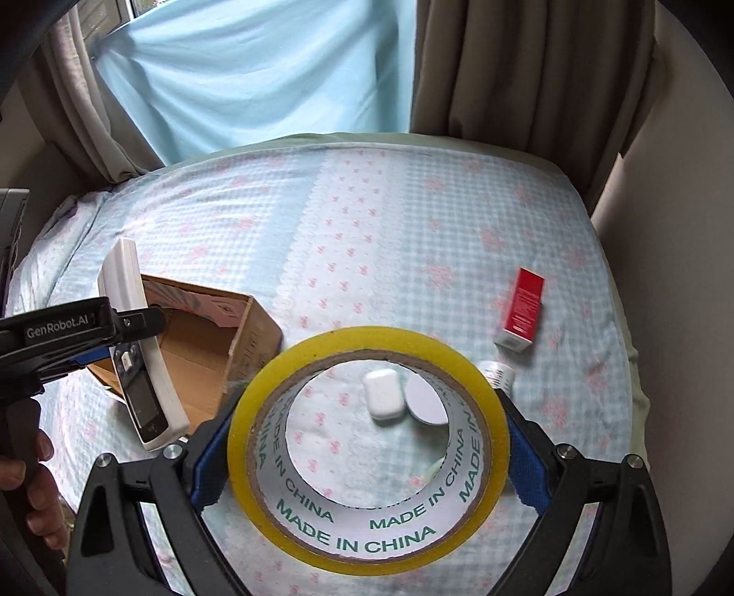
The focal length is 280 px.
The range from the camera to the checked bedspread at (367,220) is 45.8 cm.
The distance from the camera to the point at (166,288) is 33.7 cm.
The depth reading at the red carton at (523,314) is 32.1 cm.
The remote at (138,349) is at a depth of 13.7 cm.
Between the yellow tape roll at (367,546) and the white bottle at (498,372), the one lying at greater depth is the white bottle.
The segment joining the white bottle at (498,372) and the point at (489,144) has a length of 61.1 cm.
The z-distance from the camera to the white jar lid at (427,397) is 27.9 cm.
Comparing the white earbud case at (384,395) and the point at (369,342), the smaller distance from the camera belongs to the point at (369,342).
